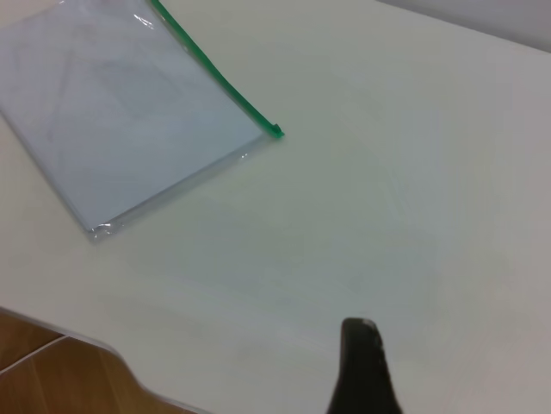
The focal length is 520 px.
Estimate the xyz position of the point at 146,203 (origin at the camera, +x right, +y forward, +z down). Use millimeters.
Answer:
(-126, 533, -8)

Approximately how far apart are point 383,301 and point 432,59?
352 mm

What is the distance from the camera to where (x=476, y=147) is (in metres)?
0.61

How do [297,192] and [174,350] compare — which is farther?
[297,192]

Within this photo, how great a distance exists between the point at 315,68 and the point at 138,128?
233mm

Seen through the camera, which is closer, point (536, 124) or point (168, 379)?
point (168, 379)

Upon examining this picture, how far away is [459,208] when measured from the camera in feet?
1.86

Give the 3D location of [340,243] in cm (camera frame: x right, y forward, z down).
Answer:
(7.1, 53.1, 3.3)

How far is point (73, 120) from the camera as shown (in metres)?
0.58

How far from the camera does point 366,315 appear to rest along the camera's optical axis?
0.49 m

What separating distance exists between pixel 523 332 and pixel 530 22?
434 mm

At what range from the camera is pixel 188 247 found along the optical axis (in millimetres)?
512

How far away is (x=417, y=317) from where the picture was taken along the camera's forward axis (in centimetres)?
49.7

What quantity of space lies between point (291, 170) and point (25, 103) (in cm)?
30.3

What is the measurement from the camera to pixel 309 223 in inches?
21.24

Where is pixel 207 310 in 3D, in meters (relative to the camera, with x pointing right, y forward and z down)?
(-0.059, 0.481, 0.091)

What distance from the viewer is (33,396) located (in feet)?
3.90

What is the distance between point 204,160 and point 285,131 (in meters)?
0.10

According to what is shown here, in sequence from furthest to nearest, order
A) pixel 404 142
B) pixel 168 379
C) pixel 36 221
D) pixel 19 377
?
1. pixel 19 377
2. pixel 404 142
3. pixel 36 221
4. pixel 168 379

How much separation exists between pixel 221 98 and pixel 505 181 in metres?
0.34

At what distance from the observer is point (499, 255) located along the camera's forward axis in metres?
0.54

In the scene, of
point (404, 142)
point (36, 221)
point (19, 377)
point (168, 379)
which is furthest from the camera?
point (19, 377)

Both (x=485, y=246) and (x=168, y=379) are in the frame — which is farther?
(x=485, y=246)
